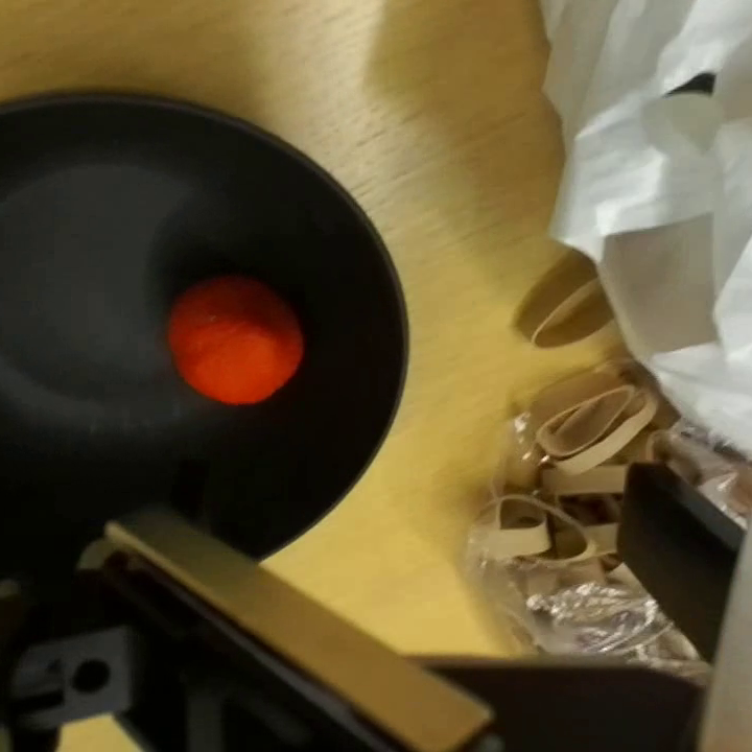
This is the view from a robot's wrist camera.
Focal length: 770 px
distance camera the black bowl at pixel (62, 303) 26.3 cm.
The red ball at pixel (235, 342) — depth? 23.9 cm.
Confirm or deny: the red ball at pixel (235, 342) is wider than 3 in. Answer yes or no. No.
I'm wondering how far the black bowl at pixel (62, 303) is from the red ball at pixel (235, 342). 6.7 cm.
